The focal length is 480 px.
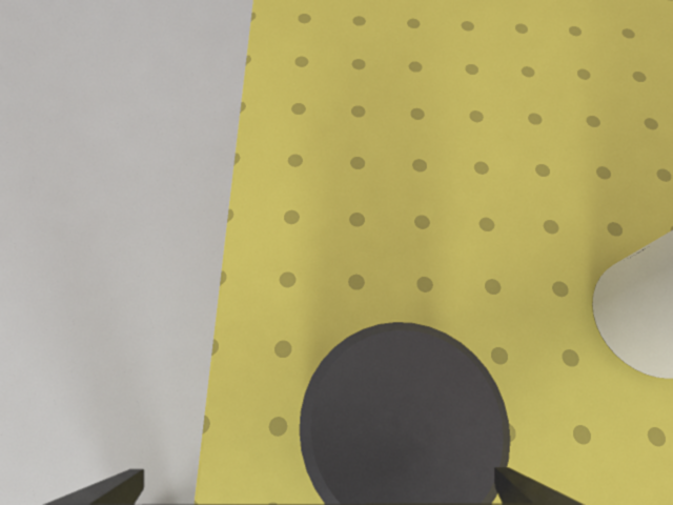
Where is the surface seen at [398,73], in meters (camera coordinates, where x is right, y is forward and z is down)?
(0.046, 0.357, -0.133)

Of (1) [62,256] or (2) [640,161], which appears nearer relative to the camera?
(2) [640,161]

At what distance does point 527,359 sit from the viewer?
0.931ft

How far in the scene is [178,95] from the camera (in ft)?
3.931

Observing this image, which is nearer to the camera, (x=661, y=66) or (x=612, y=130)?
(x=612, y=130)

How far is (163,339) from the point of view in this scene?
980 mm

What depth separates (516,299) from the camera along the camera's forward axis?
29.7 cm

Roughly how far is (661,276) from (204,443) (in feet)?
0.818

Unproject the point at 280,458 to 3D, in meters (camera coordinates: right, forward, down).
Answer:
(-0.030, 0.260, 0.111)

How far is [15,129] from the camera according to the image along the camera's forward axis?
114.6 centimetres

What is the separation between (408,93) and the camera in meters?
0.351

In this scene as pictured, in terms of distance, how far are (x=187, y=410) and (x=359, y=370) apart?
33.88 inches

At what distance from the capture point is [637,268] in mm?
255

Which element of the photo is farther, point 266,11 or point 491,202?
point 266,11

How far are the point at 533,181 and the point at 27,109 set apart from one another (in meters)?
1.256

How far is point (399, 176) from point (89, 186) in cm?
98.8

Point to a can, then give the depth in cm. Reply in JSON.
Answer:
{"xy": [403, 420], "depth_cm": 16.5}

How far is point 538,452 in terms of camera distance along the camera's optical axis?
26.5cm
